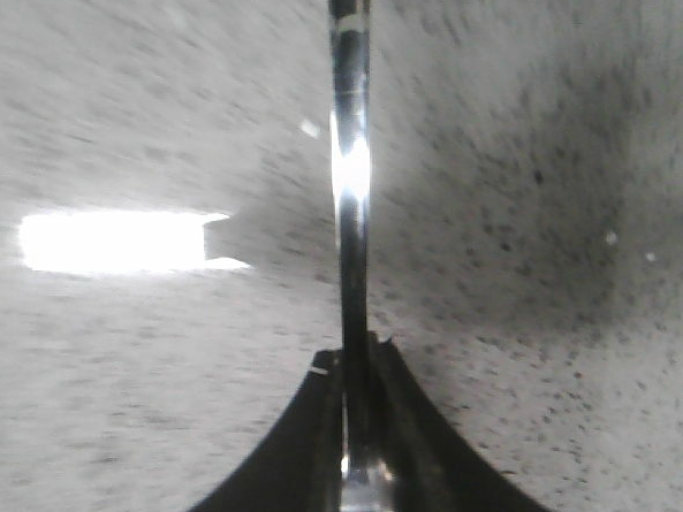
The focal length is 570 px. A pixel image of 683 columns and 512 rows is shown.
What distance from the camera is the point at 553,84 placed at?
14.8cm

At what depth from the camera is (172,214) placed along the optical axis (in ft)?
0.525

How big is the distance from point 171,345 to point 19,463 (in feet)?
0.213

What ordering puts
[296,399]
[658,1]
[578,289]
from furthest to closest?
[578,289] > [658,1] > [296,399]

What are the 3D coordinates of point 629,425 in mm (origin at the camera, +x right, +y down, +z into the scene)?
(88, 52, 176)

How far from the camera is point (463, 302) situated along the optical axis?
0.166 m

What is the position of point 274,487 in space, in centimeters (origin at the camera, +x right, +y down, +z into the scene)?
(-0.8, 2.8, 7.0)

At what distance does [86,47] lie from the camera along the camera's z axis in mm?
147

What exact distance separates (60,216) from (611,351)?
16.3 centimetres

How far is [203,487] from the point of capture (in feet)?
0.607

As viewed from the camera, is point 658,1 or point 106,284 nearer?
point 658,1

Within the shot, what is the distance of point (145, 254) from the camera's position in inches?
6.43

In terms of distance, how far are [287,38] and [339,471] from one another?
0.106 metres

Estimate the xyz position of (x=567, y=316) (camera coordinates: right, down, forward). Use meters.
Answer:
(0.066, 0.018, 0.166)

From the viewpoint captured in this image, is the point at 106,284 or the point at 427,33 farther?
the point at 106,284

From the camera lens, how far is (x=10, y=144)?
0.155 metres

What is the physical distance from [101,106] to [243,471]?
115 millimetres

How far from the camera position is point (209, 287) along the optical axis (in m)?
0.166

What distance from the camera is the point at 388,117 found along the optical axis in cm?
15.1

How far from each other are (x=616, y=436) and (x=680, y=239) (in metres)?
0.063

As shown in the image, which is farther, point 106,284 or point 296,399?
point 106,284

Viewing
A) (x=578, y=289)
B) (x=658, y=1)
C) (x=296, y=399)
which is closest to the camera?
(x=296, y=399)
